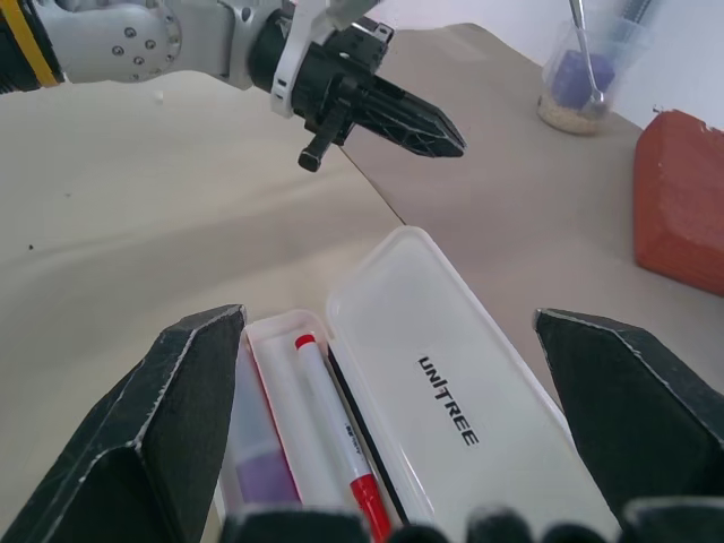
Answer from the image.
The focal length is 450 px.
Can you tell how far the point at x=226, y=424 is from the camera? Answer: 0.087 m
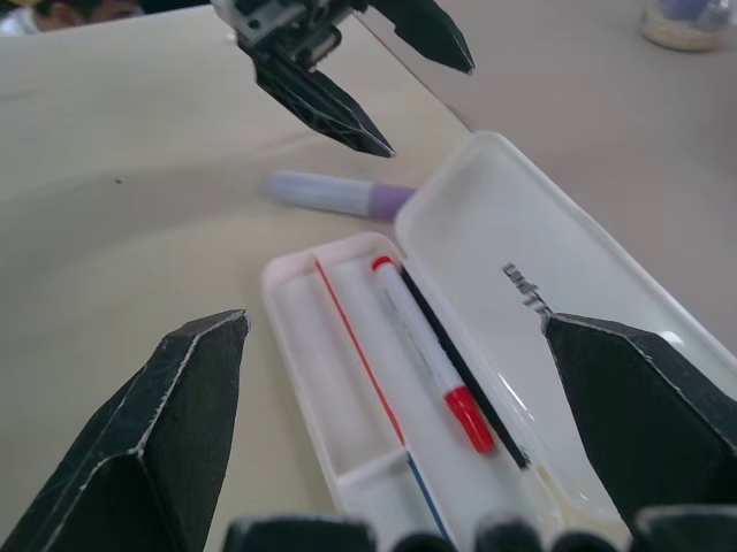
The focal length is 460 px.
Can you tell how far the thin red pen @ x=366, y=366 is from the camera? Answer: 0.250 m
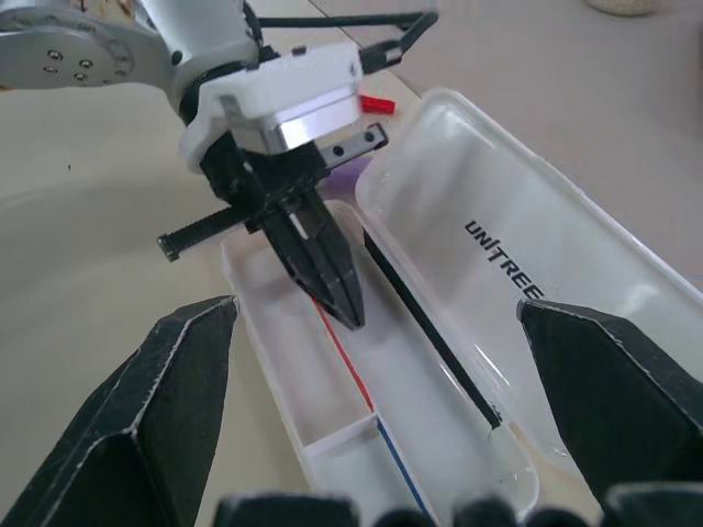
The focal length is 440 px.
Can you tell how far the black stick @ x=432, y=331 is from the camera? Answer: 0.231 m
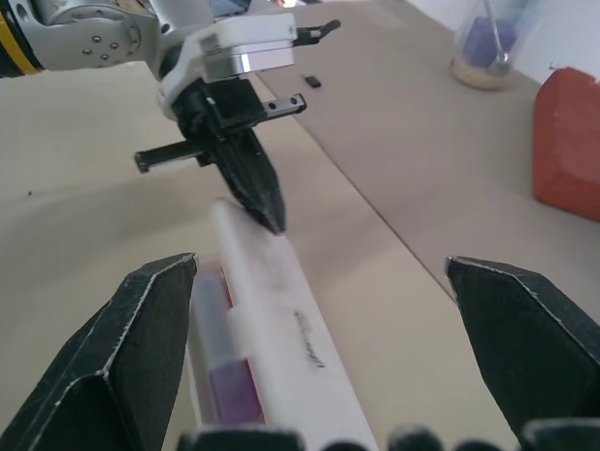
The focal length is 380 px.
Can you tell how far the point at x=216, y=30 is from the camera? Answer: 0.189 m
